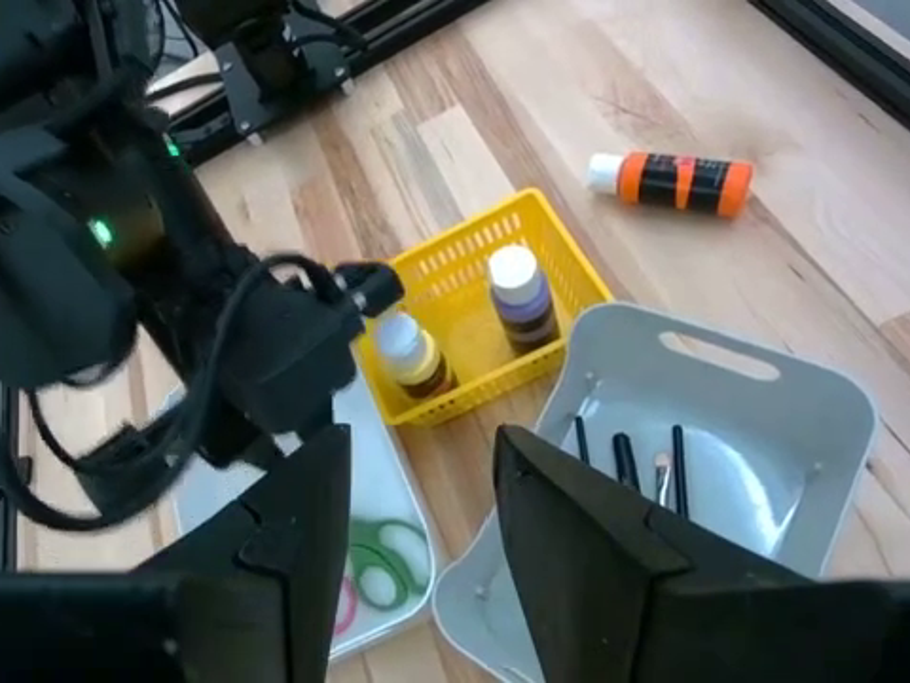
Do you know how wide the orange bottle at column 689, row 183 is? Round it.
~3cm
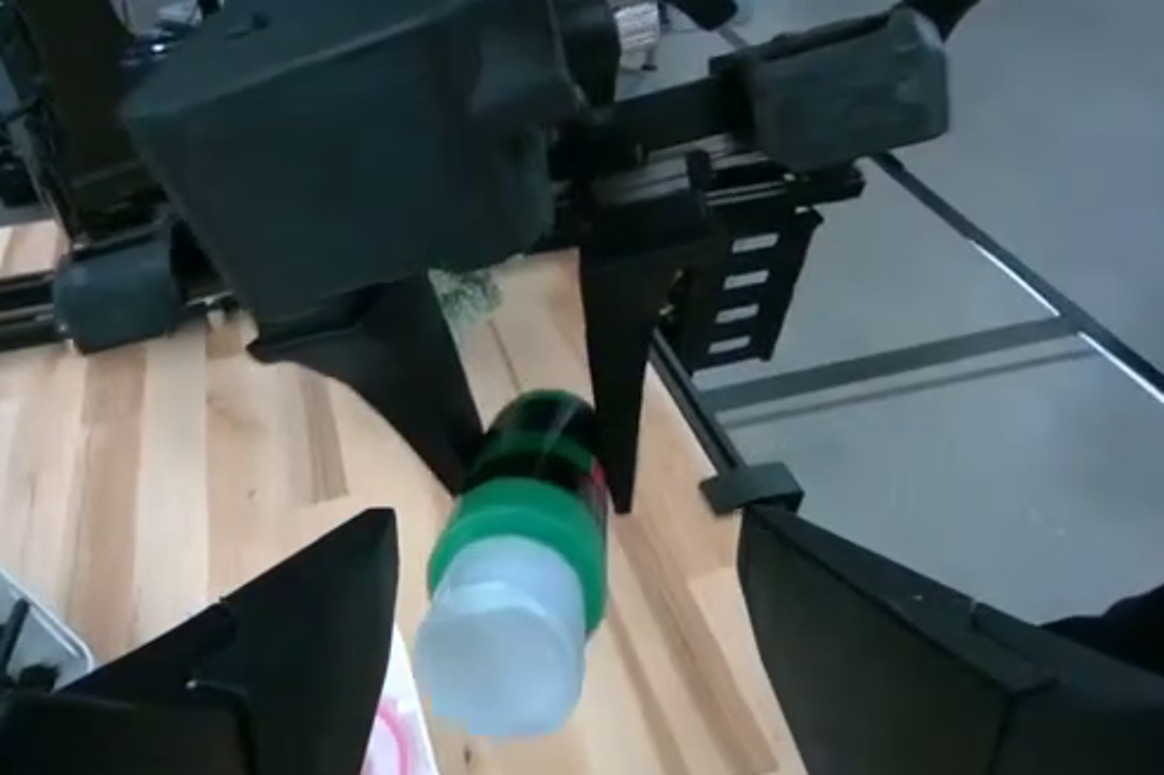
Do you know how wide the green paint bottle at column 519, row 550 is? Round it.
~3cm
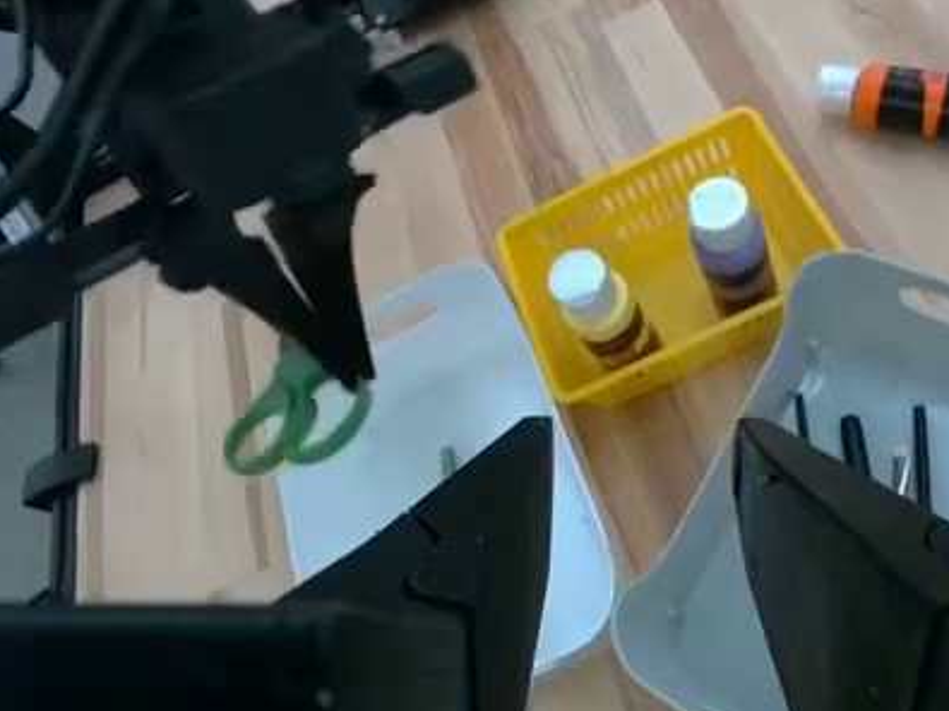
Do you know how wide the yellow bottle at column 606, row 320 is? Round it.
~3cm
